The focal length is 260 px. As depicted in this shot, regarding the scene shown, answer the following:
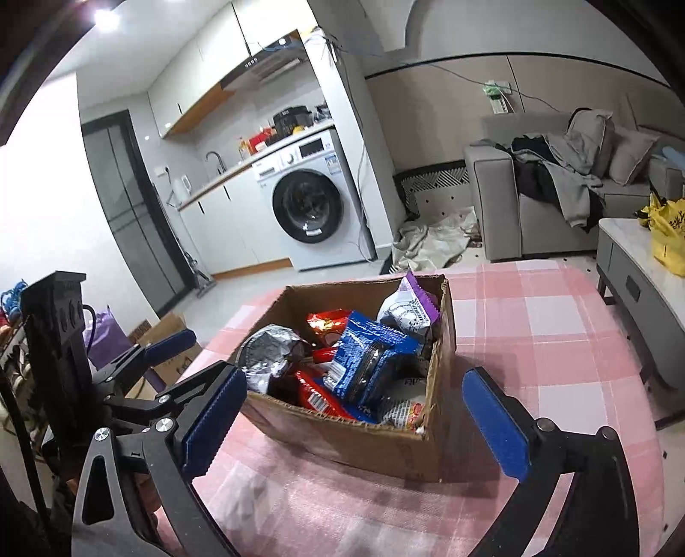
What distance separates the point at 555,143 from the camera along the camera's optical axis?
1138mm

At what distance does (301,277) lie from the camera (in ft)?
7.519

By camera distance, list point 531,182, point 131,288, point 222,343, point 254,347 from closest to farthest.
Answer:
1. point 254,347
2. point 222,343
3. point 531,182
4. point 131,288

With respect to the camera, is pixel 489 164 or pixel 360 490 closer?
pixel 360 490

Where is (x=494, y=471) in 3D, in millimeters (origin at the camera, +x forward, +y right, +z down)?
(189, 137, 172)

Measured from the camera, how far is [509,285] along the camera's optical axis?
0.416 meters

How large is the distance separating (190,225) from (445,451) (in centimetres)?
327.0

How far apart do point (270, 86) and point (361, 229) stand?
1.849 m

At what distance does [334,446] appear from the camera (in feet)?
0.698

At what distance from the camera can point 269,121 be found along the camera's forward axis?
2.164 meters

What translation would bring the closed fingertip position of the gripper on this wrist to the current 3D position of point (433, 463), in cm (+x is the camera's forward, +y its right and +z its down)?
(3.7, 5.9, 9.1)

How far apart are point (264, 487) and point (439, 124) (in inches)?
97.15

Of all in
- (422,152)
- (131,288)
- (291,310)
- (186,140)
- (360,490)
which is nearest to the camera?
(360,490)

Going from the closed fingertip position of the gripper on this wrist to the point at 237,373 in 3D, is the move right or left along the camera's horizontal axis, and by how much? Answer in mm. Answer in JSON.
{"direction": "left", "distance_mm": 50}

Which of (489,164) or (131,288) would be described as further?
(131,288)

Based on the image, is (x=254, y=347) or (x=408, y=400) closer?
(x=408, y=400)

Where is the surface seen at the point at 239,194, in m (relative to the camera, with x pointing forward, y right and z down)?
(2.170, -1.085, -0.955)

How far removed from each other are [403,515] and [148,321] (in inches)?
85.39

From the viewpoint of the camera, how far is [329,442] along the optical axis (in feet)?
0.690

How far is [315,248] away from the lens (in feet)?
7.296

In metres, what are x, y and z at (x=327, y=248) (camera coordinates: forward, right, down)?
(2.190, -0.235, -0.404)

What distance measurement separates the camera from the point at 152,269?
7.567 feet

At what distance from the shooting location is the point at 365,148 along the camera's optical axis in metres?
1.679

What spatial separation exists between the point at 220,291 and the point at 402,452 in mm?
2948

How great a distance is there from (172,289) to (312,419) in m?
3.184

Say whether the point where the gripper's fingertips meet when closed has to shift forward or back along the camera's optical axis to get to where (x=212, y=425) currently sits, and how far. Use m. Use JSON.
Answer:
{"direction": "back", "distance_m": 0.057}

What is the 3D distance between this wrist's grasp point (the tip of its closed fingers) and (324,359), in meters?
0.167
